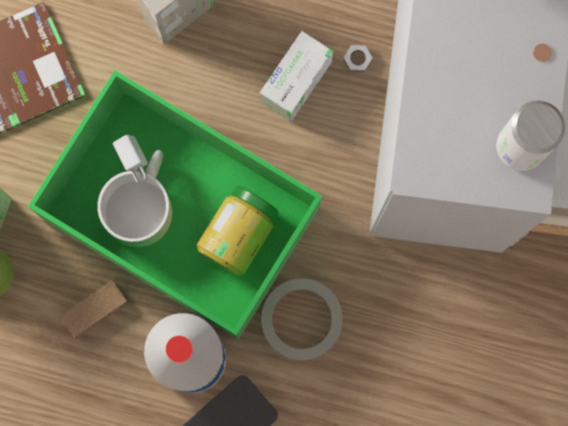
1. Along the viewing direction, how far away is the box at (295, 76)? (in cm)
233
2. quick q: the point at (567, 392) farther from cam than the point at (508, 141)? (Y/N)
Y
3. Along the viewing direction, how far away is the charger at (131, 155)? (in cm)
228
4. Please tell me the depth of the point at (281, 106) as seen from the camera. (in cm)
232
